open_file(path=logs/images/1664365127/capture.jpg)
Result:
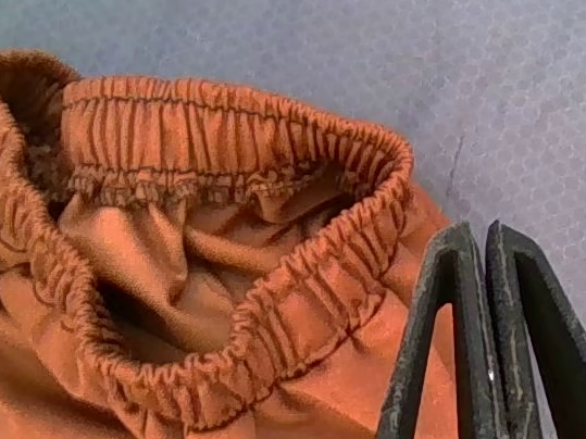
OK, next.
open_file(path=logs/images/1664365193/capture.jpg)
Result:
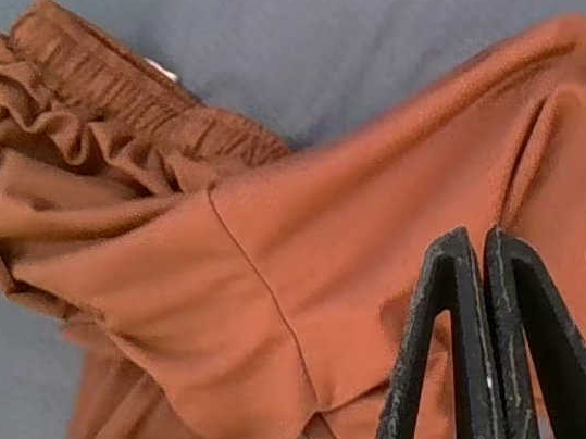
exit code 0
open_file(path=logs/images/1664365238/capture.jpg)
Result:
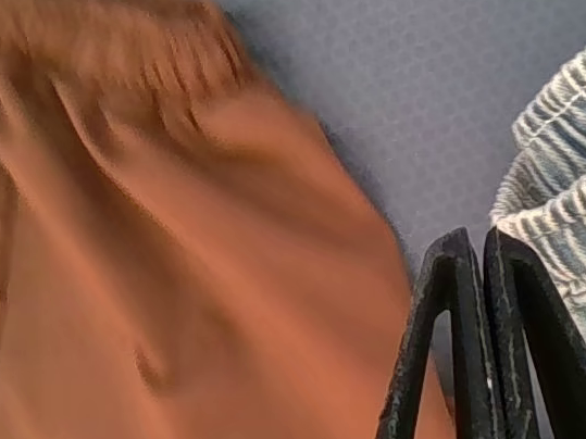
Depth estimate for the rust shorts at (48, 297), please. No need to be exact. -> 369 millimetres
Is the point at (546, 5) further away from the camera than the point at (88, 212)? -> no
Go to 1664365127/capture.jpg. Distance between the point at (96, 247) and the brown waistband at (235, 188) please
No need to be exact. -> 50 millimetres
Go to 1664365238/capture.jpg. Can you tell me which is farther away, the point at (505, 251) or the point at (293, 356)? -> the point at (293, 356)
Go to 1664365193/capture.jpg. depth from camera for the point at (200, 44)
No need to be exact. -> 491 millimetres
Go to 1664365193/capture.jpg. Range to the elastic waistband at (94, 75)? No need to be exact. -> 464 millimetres
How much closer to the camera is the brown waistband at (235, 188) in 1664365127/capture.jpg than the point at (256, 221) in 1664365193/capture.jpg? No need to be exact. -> 106 millimetres
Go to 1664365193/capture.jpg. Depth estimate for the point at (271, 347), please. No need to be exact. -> 383 millimetres
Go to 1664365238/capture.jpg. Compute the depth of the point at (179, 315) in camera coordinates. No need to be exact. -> 352 millimetres
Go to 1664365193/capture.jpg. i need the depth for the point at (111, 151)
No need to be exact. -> 447 millimetres
